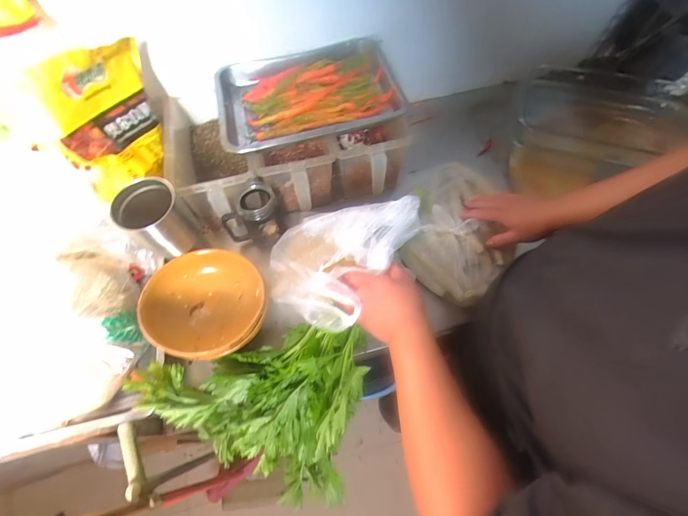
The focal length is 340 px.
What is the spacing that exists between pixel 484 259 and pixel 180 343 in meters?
0.544

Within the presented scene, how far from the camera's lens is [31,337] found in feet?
1.843

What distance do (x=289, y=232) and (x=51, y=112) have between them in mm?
403

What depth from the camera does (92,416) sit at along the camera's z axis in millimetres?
549

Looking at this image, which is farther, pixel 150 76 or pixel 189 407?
pixel 150 76

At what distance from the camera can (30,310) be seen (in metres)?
0.566

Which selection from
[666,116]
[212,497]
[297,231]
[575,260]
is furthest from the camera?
[212,497]

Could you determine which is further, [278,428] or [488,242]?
[488,242]

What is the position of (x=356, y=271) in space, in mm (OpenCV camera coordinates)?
(18, 19, 496)

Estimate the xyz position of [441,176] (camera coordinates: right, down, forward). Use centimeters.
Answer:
(21.5, -18.1, 74.2)

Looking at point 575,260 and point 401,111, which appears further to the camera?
point 401,111

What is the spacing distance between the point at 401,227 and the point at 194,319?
0.395 metres

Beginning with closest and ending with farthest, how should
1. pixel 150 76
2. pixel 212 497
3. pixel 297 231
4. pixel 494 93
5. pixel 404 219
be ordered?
pixel 404 219 < pixel 297 231 < pixel 150 76 < pixel 494 93 < pixel 212 497

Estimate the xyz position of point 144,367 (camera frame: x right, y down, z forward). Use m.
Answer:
(-0.346, 0.191, 0.581)

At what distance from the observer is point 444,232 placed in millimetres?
648

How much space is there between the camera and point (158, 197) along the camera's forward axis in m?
0.550

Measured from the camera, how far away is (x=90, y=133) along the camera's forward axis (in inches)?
21.40

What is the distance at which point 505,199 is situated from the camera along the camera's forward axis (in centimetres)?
61.5

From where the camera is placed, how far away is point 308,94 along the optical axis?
2.181 feet

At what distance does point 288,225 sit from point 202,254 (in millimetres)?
215

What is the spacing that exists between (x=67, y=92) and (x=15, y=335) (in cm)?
40.5

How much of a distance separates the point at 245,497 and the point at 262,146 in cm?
126.6

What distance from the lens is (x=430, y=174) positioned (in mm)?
766
